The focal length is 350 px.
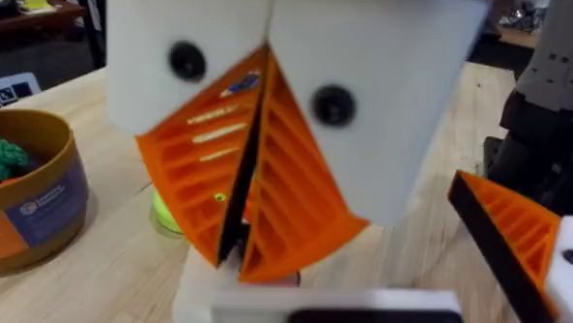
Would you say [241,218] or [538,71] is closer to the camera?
[241,218]

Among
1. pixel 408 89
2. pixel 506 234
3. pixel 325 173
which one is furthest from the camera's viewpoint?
pixel 506 234

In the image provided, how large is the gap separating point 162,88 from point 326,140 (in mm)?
54

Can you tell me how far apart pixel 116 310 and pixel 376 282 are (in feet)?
0.758

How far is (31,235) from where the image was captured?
304mm

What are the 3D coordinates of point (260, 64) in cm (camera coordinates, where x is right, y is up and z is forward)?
(-0.8, 2.9, 10.5)

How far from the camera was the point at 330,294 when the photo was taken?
0.090 m

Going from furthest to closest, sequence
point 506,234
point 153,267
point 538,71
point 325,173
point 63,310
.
point 538,71 > point 153,267 > point 63,310 > point 506,234 > point 325,173

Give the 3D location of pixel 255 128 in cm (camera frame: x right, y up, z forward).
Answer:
(-1.0, 1.1, 12.0)

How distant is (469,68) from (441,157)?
1.449 feet

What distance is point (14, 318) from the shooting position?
28.6cm

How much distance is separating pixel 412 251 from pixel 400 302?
12.01 inches

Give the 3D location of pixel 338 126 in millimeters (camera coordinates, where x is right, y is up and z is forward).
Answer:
(15, 10, 99)

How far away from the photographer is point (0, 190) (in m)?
0.266

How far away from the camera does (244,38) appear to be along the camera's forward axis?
0.097 m

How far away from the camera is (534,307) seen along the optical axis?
130 mm

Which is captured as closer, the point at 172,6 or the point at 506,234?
the point at 172,6

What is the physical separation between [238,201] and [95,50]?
3.063 m

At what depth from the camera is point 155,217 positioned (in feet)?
1.260

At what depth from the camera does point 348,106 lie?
96 mm

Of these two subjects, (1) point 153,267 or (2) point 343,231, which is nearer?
(2) point 343,231

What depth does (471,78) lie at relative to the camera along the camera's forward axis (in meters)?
0.778

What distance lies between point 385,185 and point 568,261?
9.1 centimetres
